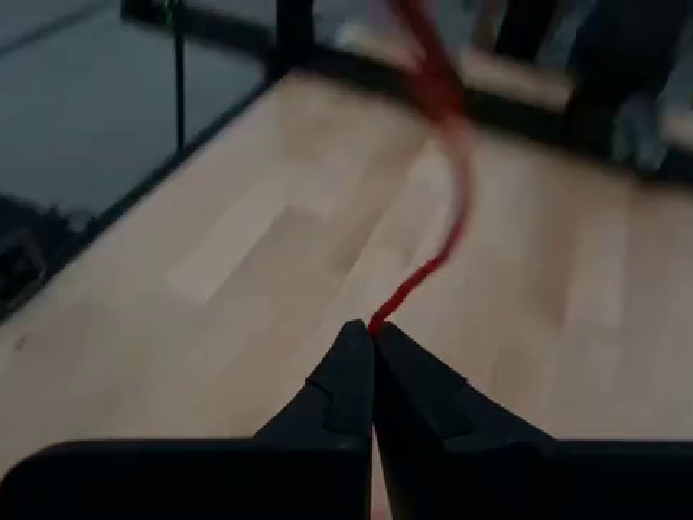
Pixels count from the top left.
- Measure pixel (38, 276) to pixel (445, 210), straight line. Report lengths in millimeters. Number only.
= 351
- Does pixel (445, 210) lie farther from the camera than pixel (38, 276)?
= Yes
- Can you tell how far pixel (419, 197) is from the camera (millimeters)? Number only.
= 465
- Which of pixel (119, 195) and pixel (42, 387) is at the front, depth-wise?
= pixel (42, 387)
